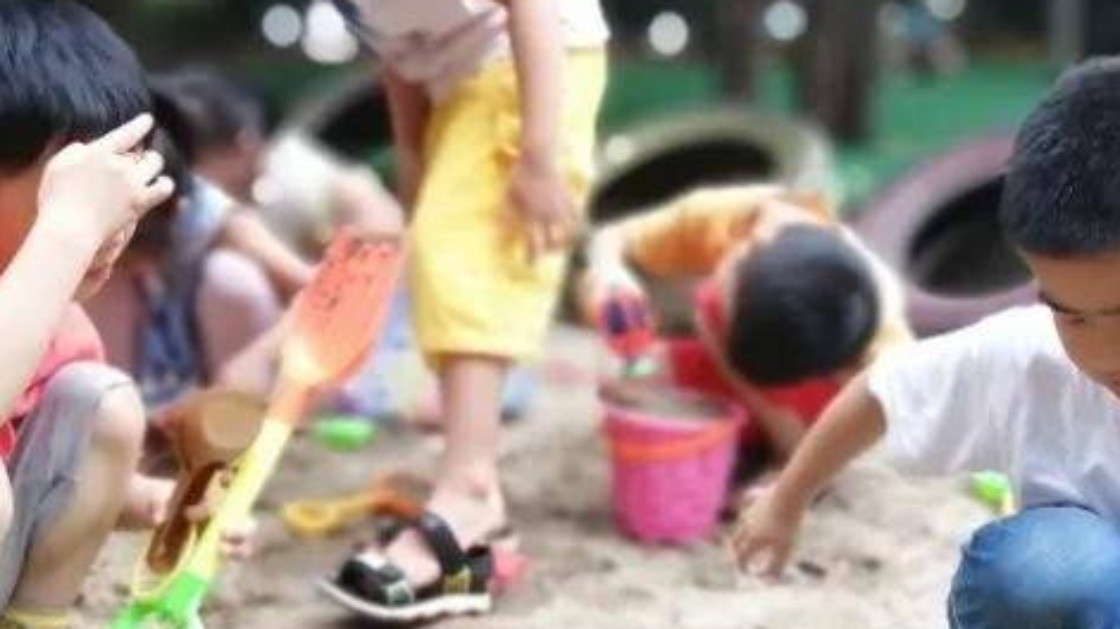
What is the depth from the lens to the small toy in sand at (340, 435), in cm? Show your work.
Edges: (310, 433), (377, 433)
Real size parallel to the image plane ~ 13.0 cm
Size in pixels = 377 - 310 = 67 px
Focal length ~ 1740 px
Depth = focal length * real size / size in pixels = 1740 * 13.0 / 67 = 337.6 cm
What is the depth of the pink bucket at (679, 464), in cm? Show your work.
Edges: (670, 384), (670, 546)
Real size parallel to the image plane ~ 25.4 cm
Size in pixels = 546 - 384 = 162 px
Depth = focal length * real size / size in pixels = 1740 * 25.4 / 162 = 272.8 cm
